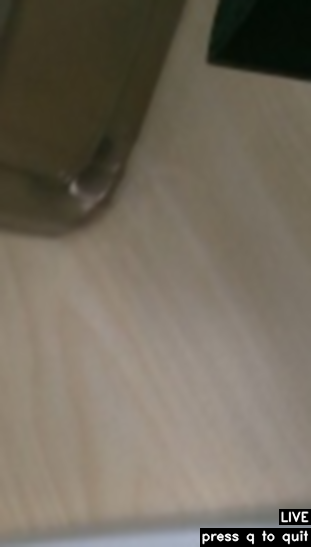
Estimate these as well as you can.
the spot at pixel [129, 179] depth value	19 cm
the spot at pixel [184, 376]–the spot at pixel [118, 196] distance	6 cm
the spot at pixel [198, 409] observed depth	16 cm
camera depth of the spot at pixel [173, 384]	17 cm
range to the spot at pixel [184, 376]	16 cm
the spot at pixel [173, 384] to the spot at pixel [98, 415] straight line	3 cm
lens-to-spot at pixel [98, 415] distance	18 cm
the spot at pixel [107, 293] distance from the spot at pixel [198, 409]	5 cm
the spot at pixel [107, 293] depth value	18 cm
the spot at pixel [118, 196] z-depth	19 cm
